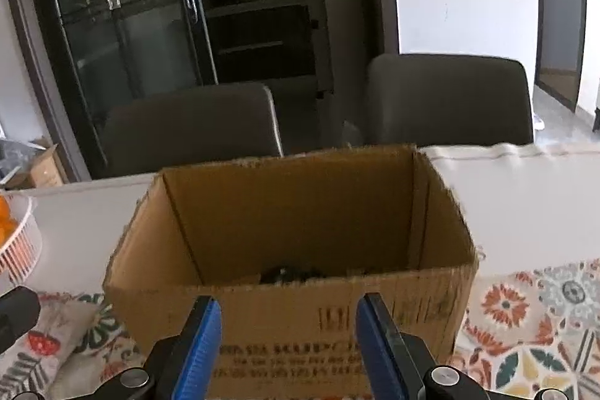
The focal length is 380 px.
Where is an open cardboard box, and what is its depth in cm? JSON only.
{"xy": [293, 313], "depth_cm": 21.9}
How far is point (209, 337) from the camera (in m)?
0.101
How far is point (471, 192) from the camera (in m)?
0.503
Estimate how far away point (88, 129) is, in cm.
165.5
